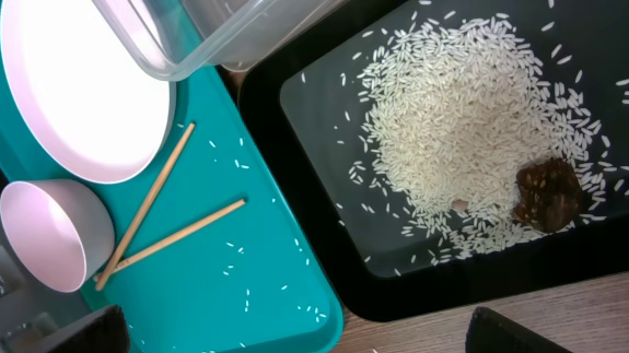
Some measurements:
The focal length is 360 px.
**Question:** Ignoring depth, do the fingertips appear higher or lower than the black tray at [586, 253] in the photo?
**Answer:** lower

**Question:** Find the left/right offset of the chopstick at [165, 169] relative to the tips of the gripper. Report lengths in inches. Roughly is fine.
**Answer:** 5 in to the left

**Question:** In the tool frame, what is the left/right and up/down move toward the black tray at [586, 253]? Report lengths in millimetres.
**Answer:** 172 mm to the right, then 47 mm down

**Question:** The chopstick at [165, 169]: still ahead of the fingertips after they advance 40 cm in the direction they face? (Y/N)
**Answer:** N

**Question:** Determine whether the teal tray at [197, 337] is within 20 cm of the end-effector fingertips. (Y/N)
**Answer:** N

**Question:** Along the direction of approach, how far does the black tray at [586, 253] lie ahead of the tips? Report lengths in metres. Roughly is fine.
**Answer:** 0.11 m

